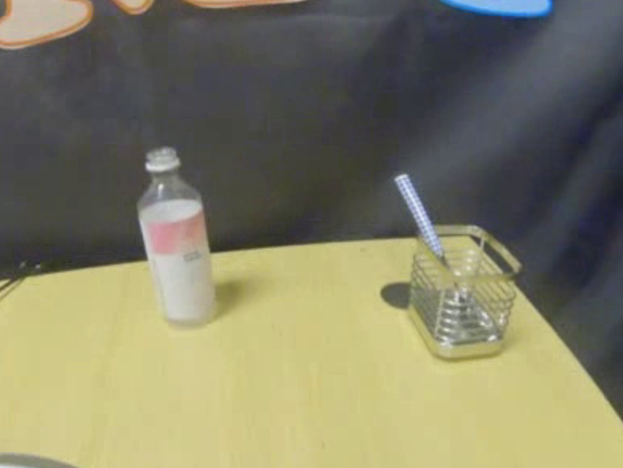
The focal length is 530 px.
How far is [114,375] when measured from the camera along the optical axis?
1.418 feet

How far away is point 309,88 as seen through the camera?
1.851 feet

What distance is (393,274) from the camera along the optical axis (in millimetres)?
611

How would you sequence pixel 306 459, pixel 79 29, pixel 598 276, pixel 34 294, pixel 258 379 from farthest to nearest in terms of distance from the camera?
pixel 598 276 > pixel 34 294 > pixel 79 29 > pixel 258 379 > pixel 306 459

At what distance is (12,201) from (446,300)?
53.9cm

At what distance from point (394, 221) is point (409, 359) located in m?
0.27

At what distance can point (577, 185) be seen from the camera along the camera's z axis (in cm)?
65.8

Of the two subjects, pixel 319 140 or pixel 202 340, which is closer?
pixel 202 340

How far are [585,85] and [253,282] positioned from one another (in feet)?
1.67

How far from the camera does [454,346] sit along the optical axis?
44.0cm

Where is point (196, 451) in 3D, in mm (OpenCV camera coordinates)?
(-86, 182, 345)

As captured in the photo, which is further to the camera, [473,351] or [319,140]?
[319,140]

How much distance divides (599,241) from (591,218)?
0.05 m

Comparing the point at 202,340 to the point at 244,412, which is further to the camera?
the point at 202,340

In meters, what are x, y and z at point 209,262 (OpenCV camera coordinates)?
(-0.100, 0.030, 0.500)

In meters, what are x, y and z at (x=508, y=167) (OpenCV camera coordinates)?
(0.254, -0.111, 0.637)

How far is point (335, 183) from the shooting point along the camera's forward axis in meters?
0.64

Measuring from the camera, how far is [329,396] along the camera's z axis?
1.330 ft

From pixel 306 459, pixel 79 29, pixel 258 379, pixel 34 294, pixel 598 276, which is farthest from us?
pixel 598 276

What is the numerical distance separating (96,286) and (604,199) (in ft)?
2.33

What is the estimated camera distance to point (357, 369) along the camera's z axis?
43.9cm

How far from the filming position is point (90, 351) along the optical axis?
0.47 metres

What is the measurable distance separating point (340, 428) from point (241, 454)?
8.1 centimetres
